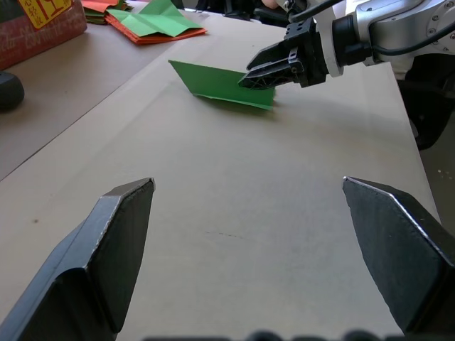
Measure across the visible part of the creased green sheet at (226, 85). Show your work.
True size ~ 12.1 cm
Edge pixels: (180, 76), (274, 95)
Size in pixels = sqrt((274 - 180)**2 + (95 - 76)**2) = 96 px
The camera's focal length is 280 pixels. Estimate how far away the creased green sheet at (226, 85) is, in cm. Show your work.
Distance from the camera = focal length * true size / size in pixels = 280 * 12.1 / 96 = 35.3 cm
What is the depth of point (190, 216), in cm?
22.8
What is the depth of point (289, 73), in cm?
31.2
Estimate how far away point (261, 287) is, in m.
0.190
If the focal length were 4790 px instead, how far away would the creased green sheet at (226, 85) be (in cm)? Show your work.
Distance from the camera = focal length * true size / size in pixels = 4790 * 12.1 / 96 = 603.7 cm
